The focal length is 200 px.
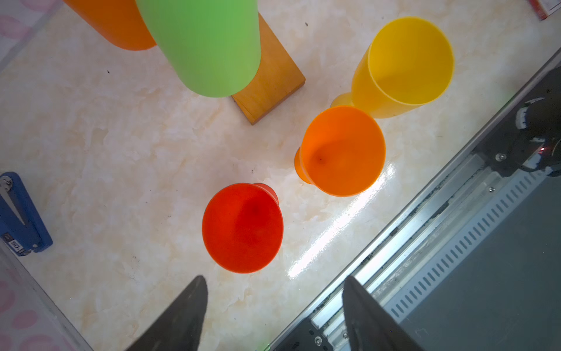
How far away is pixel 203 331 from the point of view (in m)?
0.361

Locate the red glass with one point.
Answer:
(242, 227)

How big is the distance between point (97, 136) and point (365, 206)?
516mm

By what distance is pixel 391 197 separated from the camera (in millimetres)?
354

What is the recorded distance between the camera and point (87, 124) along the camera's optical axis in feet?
1.222

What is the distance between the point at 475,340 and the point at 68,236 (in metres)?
0.762

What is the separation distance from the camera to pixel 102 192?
1.215 ft

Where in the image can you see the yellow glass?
(407,60)

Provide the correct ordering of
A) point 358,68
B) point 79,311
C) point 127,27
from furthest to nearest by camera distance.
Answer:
point 79,311, point 358,68, point 127,27

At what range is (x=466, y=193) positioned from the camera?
1.148 feet

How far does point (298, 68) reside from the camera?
34.1cm

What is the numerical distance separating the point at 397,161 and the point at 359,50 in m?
0.201

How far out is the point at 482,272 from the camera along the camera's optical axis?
346mm

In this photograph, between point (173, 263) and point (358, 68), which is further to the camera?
point (173, 263)

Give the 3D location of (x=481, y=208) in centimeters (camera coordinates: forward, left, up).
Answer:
(34.7, -37.0, -5.4)

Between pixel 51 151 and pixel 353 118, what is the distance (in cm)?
53.6

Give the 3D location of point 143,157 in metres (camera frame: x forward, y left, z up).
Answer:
(0.369, 0.243, 0.032)

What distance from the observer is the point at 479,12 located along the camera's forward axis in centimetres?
35.4

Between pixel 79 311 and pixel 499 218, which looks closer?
pixel 499 218

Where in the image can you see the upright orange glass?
(341, 152)
